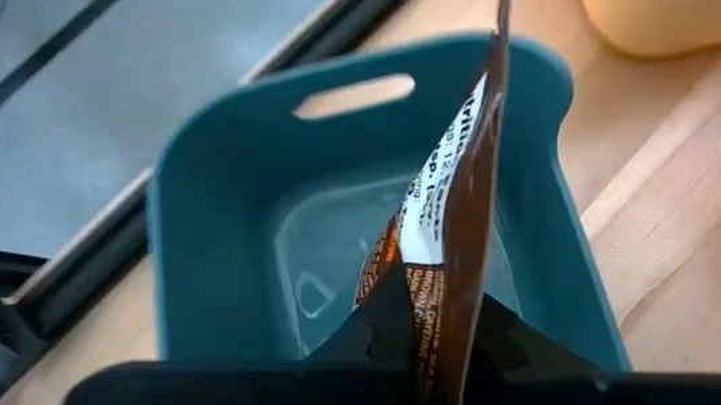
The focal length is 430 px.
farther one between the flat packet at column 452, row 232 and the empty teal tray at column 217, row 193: the empty teal tray
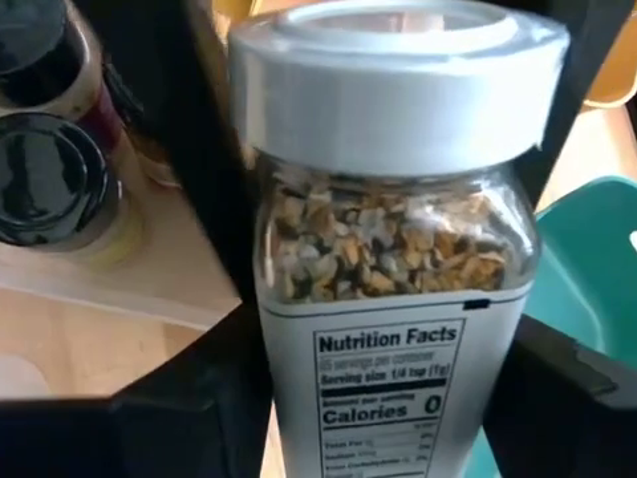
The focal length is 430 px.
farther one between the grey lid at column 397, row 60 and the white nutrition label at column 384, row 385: the white nutrition label
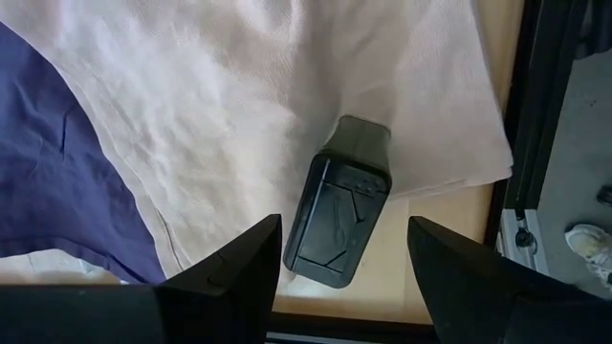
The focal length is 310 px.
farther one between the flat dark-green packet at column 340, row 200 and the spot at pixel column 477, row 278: the flat dark-green packet at column 340, row 200
